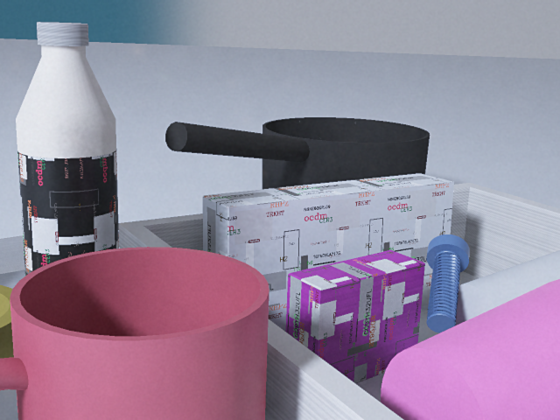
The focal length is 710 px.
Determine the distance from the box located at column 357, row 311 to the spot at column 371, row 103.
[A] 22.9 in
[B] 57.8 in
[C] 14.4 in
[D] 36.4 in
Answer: B
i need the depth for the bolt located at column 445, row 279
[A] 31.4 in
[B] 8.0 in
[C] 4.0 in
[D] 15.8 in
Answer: D
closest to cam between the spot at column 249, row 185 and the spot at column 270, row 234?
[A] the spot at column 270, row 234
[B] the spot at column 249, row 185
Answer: A
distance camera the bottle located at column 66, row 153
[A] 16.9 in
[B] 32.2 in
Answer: A
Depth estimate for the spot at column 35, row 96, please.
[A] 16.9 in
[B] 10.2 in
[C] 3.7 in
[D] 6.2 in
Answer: A
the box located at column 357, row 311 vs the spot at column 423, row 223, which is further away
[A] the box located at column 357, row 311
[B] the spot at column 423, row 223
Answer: B
